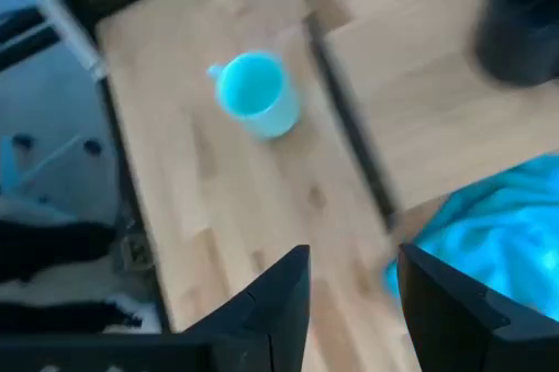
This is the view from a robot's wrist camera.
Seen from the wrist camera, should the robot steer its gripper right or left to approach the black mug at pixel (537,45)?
Right
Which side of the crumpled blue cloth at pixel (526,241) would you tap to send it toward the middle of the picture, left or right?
Right
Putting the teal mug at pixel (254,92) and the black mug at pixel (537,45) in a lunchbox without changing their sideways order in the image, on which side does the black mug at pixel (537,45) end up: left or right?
Right
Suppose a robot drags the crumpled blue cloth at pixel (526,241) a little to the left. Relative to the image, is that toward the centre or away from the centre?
Toward the centre
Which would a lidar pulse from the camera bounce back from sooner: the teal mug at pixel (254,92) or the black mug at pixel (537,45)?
The black mug
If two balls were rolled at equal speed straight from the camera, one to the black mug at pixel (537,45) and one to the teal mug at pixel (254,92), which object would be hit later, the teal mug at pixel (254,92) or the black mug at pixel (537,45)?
The teal mug
